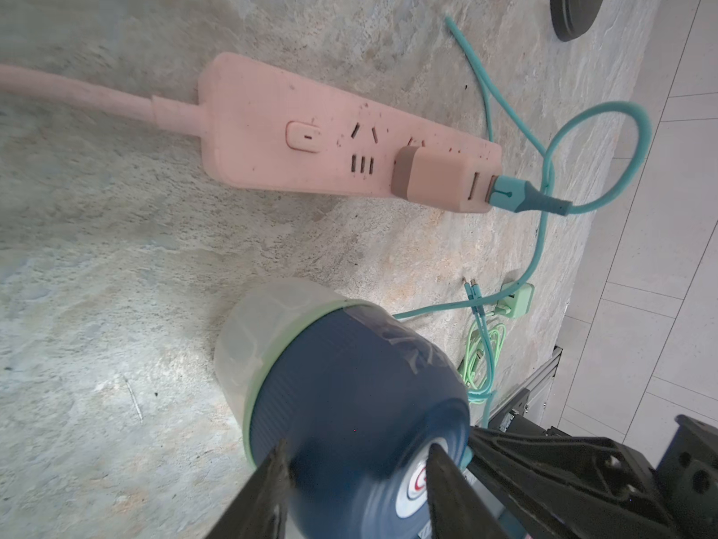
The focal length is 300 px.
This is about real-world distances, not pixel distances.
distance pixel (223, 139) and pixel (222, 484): approximately 185 mm
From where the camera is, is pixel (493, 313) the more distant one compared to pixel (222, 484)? yes
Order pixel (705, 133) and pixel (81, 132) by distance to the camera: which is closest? pixel (81, 132)
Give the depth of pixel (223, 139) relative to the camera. approximately 114 mm
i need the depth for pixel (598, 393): approximately 695 mm
